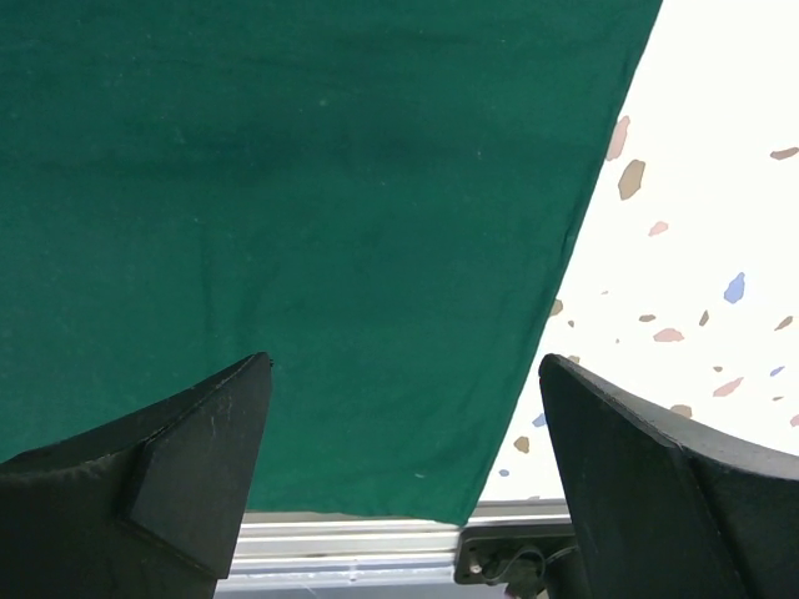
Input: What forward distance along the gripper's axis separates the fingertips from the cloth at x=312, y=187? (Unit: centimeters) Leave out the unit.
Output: 10.4
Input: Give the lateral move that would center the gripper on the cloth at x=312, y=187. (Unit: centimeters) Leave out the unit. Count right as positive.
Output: -4.3
